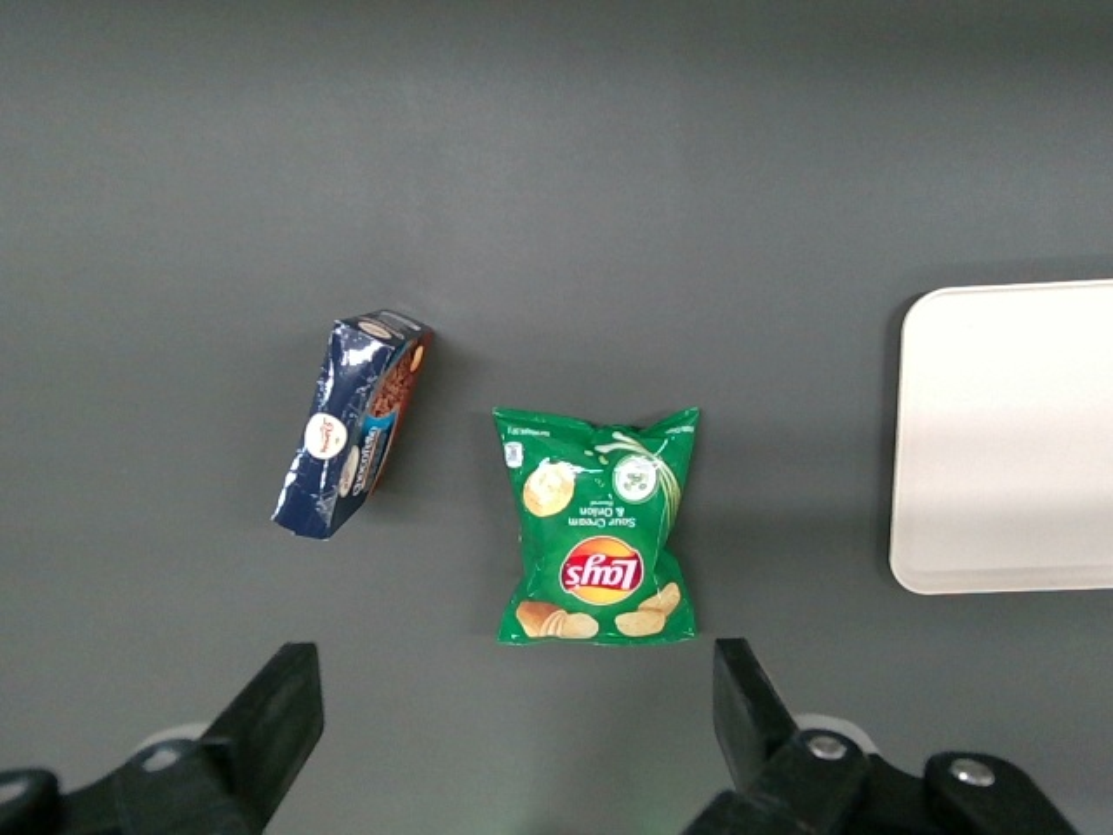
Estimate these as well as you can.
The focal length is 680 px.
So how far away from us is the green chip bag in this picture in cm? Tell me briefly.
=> Looks like 51 centimeters.
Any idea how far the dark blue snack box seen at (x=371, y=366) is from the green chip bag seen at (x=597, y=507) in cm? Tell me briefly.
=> About 20 centimeters apart.
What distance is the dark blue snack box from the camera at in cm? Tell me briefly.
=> It's 45 centimeters away.
